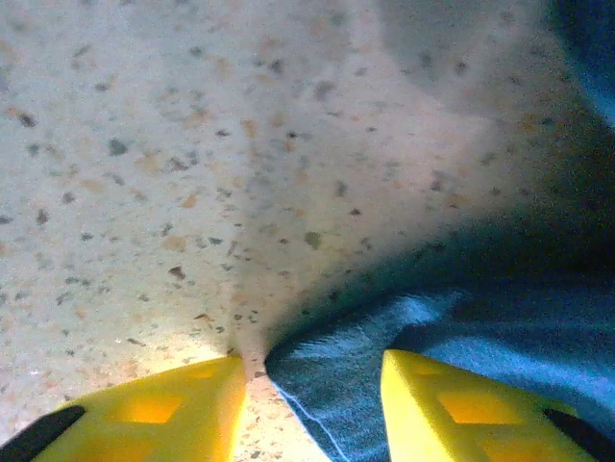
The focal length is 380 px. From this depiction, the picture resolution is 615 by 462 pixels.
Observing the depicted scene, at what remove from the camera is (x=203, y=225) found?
0.070 metres

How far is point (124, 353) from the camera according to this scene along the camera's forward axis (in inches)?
3.22

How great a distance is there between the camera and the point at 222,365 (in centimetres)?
8.0

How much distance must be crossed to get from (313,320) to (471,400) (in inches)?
1.40

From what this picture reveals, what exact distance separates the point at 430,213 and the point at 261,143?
0.122 ft

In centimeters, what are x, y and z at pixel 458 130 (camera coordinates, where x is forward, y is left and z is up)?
(6.9, -2.8, 1.8)

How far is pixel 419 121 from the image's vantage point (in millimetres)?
67

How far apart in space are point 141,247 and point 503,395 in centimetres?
7.2

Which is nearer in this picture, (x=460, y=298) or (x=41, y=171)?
(x=41, y=171)

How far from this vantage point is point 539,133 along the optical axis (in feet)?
0.235

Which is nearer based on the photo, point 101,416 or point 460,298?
point 101,416

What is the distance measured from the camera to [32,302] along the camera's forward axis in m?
0.072

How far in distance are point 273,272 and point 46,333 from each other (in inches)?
1.89

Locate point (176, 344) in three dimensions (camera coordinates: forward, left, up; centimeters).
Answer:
(8.3, 2.9, -2.5)

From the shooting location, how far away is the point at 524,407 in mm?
63

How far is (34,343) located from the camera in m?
0.076

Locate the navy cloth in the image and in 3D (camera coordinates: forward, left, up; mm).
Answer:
[480,318], at (80, -37, -19)
